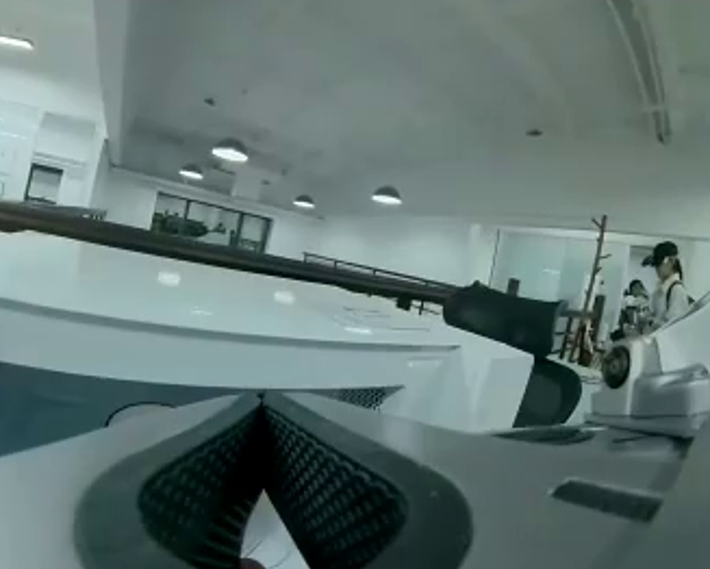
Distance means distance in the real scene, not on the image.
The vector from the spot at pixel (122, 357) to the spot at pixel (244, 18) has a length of 3.7 metres.
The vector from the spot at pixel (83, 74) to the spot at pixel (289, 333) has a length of 5.5 metres.
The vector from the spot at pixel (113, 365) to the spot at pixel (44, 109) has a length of 5.4 metres.
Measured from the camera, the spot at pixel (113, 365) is 0.1 metres away.
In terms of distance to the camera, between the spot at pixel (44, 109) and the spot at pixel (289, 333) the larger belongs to the spot at pixel (44, 109).
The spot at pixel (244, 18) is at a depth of 2.5 metres.
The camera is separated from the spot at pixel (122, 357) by 0.1 metres.
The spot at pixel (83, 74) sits 3.0 metres from the camera.
